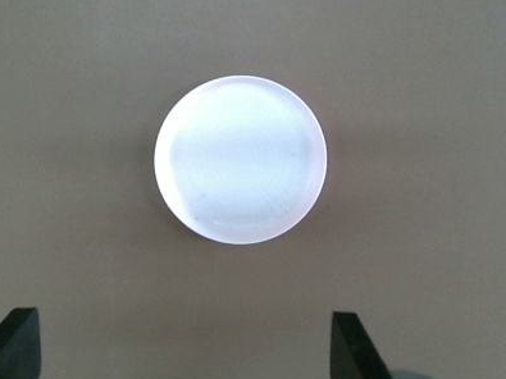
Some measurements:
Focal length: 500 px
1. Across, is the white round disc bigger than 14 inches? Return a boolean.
False
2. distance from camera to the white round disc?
~21.4 inches
